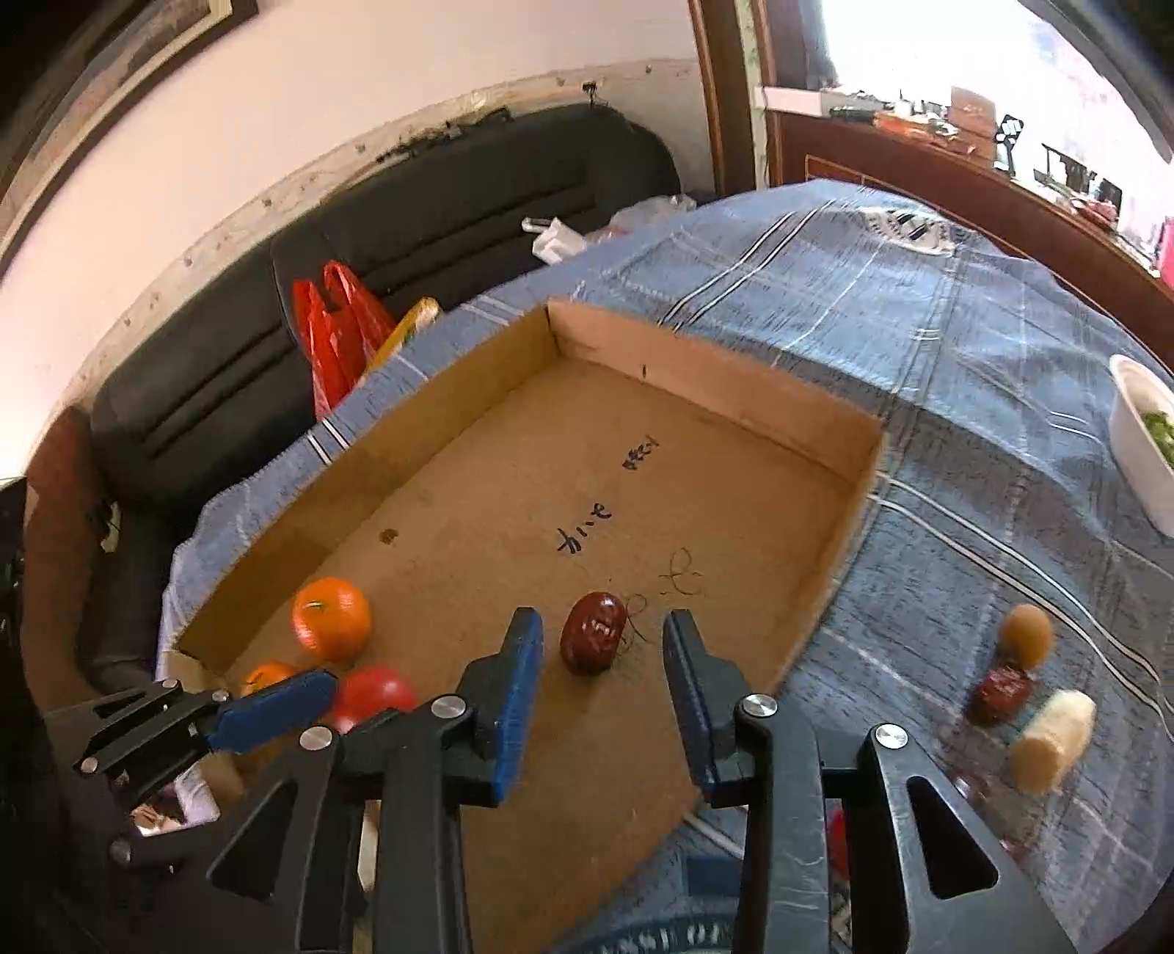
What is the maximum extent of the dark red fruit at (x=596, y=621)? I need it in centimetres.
3.0 centimetres.

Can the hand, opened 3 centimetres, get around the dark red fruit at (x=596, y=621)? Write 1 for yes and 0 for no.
1

